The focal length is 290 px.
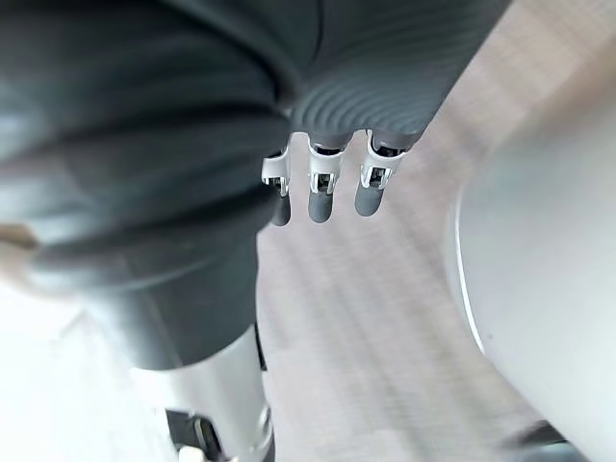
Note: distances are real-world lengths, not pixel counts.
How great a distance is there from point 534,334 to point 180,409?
22.3 cm

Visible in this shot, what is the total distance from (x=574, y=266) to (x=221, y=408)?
0.202 m

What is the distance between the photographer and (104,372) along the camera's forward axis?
97.4 cm

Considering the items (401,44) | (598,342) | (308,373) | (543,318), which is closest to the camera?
(401,44)

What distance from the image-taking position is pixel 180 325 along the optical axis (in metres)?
0.058

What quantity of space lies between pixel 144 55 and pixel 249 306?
0.051 m

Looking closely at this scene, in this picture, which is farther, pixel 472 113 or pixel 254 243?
pixel 472 113

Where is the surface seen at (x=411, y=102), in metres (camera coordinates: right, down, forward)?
(0.033, -0.041, 0.086)

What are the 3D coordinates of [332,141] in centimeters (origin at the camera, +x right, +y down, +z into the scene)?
(1.4, -4.6, 13.1)

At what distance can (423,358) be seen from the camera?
1.769 ft

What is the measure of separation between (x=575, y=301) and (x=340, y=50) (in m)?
0.195

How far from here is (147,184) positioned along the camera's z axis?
4.9cm

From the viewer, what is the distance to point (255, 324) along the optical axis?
0.244 feet

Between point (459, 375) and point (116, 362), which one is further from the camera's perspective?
point (116, 362)

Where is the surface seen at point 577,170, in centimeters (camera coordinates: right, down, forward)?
(16.0, -4.2, 16.7)

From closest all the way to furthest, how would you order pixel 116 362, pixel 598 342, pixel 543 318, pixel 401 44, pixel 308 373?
pixel 401 44 → pixel 598 342 → pixel 543 318 → pixel 308 373 → pixel 116 362

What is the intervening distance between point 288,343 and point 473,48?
0.663m

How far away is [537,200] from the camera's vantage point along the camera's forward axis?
18.9cm

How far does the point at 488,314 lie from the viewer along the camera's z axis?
0.760 ft

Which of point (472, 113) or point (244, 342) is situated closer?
point (244, 342)

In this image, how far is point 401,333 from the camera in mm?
561

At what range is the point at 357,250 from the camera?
2.027 ft

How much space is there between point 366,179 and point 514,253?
0.124 meters
